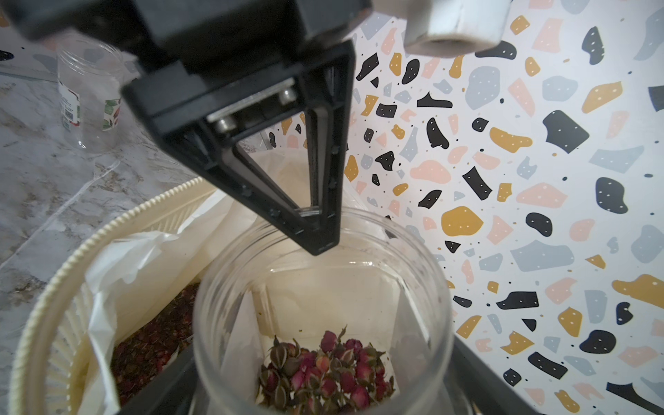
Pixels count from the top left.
How far are the tips of the gripper jaws from the jar at <91, 72>?
Answer: 0.444 metres from the fingertips.
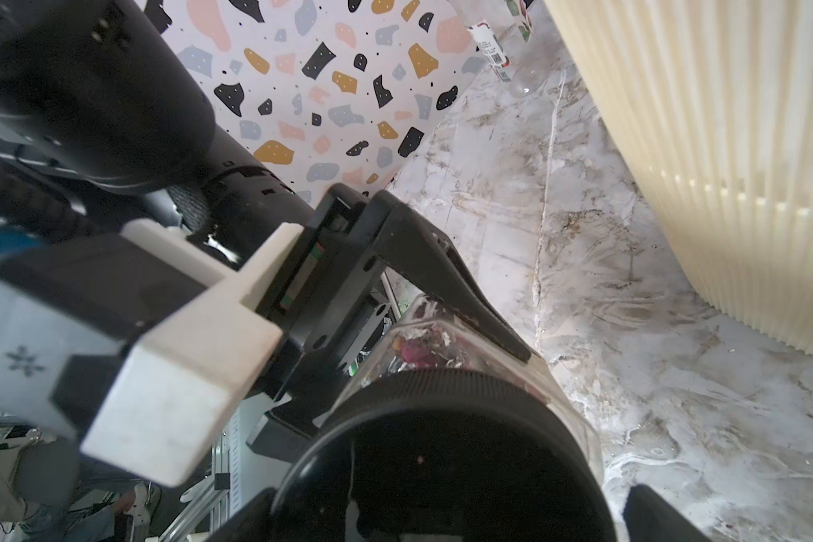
How far are the tips of the gripper jaws from the ribbed bin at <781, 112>?
Answer: 0.118 metres from the fingertips.
